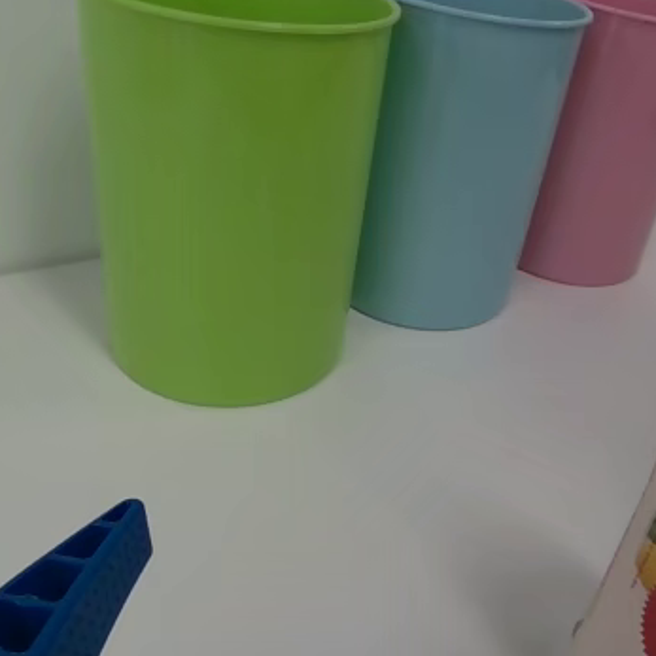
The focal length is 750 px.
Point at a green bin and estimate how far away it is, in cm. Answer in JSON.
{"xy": [233, 146], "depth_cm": 35.3}
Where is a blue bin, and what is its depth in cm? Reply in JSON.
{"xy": [471, 101], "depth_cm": 44.7}
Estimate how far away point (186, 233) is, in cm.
37.7
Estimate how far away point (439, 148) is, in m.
0.465
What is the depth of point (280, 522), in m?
0.376
